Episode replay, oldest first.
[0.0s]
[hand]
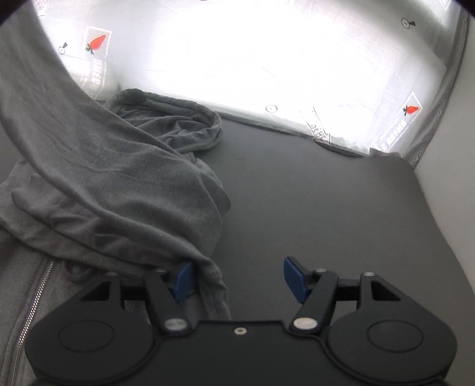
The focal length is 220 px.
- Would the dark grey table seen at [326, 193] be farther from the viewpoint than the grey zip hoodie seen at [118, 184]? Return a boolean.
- True
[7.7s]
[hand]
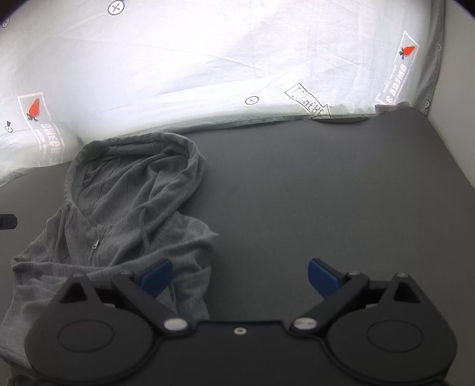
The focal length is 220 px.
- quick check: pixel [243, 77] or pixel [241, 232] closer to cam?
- Pixel [241, 232] is in front.
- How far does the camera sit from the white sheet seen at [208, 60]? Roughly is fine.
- Depth: 32 centimetres.
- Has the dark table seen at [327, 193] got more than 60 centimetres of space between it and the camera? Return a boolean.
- False
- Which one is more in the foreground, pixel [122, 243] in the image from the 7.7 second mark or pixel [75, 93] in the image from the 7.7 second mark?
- That would be pixel [122, 243] in the image from the 7.7 second mark.
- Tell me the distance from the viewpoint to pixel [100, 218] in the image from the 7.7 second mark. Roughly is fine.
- Depth: 26 centimetres.
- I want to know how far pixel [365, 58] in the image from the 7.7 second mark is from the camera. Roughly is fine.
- 34 centimetres, roughly.
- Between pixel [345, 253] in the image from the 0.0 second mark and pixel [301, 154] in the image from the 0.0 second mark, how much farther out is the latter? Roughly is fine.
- 20 centimetres.
